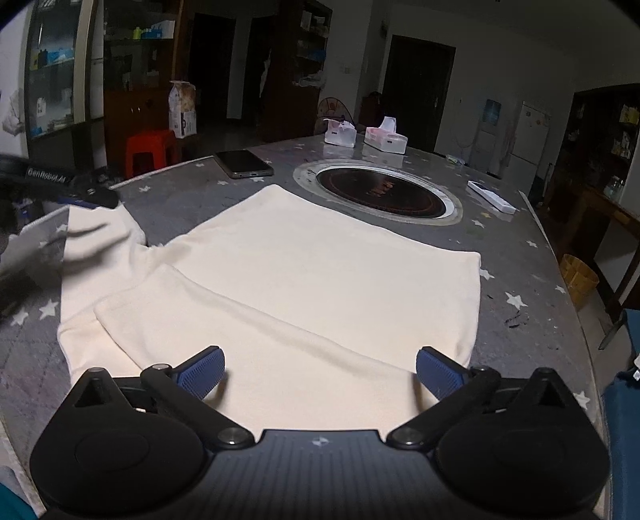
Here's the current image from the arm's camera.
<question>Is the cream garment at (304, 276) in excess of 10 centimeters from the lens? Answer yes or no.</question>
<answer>Yes</answer>
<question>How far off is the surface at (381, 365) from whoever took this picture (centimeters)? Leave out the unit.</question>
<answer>17.9</answer>
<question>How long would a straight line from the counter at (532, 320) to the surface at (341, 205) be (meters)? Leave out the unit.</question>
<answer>0.292</answer>
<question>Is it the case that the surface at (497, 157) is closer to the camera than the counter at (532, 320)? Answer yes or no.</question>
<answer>No</answer>
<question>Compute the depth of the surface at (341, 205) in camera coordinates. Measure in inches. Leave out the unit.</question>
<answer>16.3</answer>
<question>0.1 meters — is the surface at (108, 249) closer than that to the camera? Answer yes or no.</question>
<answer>No</answer>
